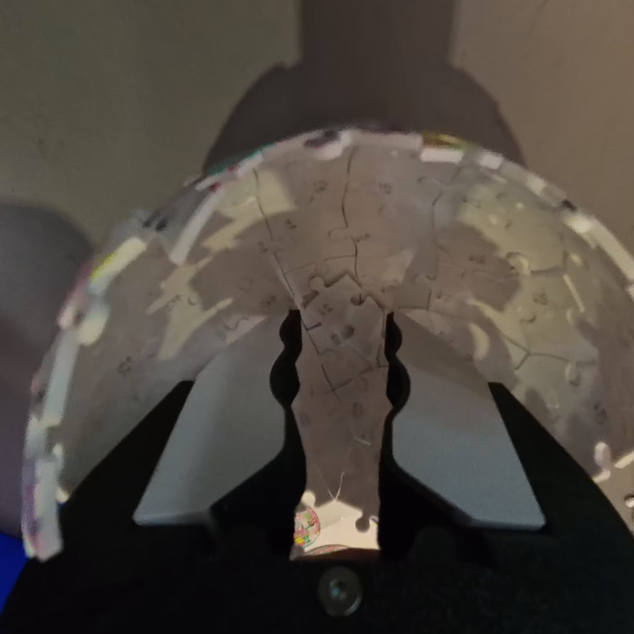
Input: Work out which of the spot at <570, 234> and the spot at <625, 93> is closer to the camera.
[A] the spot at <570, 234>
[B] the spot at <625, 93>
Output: [A]
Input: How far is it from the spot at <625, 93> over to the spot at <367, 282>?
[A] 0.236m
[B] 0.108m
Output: [B]
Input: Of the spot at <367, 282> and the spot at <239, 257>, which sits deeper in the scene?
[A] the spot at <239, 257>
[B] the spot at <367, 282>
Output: [B]
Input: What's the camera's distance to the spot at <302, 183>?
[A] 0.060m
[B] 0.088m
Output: [B]
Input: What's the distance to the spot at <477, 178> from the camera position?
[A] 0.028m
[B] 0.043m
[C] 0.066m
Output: [C]
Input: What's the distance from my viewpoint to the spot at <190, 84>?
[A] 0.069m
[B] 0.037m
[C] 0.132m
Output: [C]
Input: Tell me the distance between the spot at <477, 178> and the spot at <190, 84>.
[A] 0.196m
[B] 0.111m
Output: [B]
